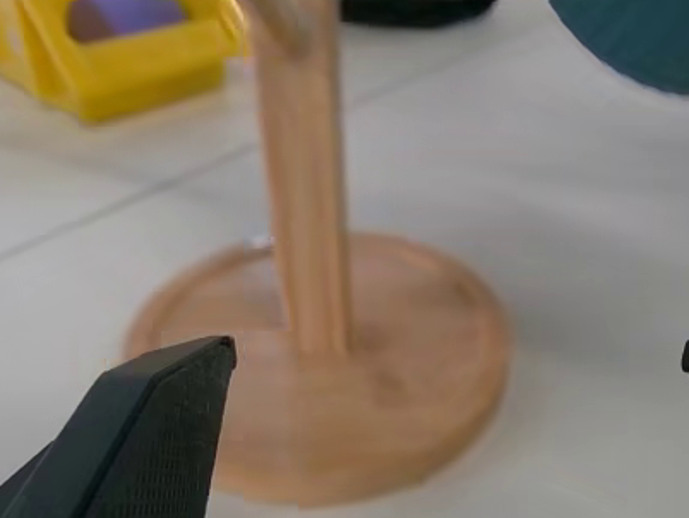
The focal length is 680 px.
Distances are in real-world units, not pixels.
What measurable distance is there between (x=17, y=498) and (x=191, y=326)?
0.178m

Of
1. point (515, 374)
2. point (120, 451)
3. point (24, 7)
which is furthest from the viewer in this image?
point (24, 7)

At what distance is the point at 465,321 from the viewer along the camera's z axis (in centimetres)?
23.8

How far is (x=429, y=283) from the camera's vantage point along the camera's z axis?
0.835ft

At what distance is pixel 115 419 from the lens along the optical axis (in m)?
0.071

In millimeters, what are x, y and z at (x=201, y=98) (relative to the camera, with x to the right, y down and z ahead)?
(-90, -101, 448)

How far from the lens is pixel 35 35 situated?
411 mm

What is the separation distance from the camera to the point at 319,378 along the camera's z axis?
0.217 m

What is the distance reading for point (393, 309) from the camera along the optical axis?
245mm

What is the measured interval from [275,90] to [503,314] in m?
0.113

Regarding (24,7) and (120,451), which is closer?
(120,451)

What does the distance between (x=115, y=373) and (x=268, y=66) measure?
0.353ft

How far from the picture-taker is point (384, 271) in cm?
26.2

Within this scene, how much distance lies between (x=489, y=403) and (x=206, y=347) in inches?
5.27

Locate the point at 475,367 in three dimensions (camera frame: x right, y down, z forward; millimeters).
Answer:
(43, 36, 220)

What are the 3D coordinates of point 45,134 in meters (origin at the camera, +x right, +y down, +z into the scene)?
(-0.171, -0.071, 0.411)

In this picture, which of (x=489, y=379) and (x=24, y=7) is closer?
(x=489, y=379)

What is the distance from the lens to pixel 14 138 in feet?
1.341

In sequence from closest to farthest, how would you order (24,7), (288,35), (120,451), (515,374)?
(120,451)
(288,35)
(515,374)
(24,7)

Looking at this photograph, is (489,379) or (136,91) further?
(136,91)

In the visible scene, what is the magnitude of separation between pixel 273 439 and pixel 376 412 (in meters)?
0.032

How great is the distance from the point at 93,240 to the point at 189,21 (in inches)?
8.86

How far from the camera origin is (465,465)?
0.662 feet
